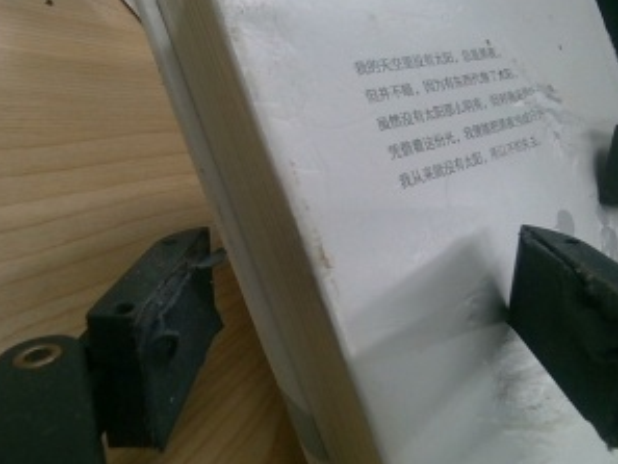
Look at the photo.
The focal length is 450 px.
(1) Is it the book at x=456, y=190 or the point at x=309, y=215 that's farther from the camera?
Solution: The book at x=456, y=190.
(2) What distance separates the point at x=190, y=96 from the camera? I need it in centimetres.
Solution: ~8 cm.
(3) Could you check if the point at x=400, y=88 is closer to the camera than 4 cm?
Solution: No.
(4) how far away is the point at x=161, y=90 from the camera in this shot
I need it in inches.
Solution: ~9 in.
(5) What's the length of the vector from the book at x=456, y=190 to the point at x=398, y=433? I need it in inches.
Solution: ~2 in.
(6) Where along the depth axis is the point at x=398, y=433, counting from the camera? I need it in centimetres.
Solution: ~8 cm.
